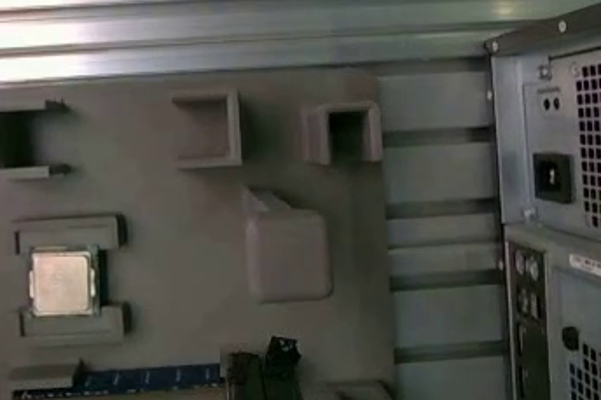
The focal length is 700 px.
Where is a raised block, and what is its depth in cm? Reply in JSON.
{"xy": [287, 245], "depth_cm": 23.7}
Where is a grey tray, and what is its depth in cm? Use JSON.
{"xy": [166, 210], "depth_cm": 37.6}
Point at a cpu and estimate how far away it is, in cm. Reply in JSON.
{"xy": [62, 283], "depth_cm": 36.0}
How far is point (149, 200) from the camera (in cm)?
37.7
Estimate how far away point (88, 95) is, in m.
0.379
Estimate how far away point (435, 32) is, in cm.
38.9
